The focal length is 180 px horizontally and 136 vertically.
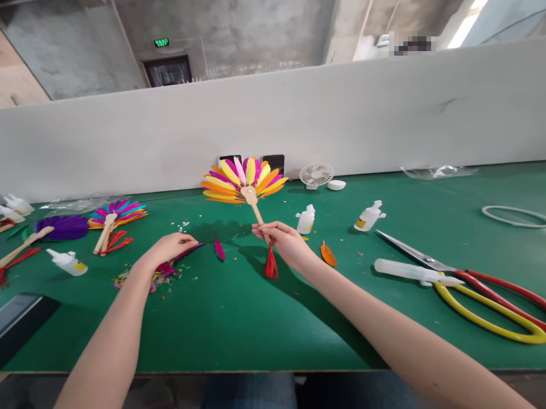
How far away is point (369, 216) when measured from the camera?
47.1cm

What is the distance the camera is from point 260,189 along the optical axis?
1.251 ft

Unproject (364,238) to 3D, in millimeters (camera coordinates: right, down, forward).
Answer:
(188, 99, 478)

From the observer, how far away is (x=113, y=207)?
0.461 meters

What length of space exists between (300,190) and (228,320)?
1.787 ft

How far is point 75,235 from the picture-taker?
38.9cm

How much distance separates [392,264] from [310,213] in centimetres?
16.8

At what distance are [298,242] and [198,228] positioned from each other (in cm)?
27.2

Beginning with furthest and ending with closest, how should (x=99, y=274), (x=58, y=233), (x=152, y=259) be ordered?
1. (x=58, y=233)
2. (x=99, y=274)
3. (x=152, y=259)

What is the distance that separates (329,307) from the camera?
313 millimetres

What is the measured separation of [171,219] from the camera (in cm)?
48.6

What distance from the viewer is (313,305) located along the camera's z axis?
311mm

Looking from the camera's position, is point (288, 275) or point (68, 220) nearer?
point (288, 275)

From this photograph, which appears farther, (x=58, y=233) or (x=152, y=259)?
(x=58, y=233)

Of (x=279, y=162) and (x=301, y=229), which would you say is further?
(x=279, y=162)

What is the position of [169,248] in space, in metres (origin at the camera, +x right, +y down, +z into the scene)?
(-0.189, 0.109, 0.300)

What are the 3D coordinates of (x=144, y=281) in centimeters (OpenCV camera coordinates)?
(-19.4, 16.0, 23.9)

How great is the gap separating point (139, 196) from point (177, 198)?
170mm

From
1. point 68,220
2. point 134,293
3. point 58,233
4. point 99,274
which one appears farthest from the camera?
point 68,220

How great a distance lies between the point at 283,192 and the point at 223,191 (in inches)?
13.83

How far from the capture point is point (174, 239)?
0.333 meters

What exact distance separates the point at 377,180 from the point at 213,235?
2.085 feet

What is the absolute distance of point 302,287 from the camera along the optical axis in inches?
13.30
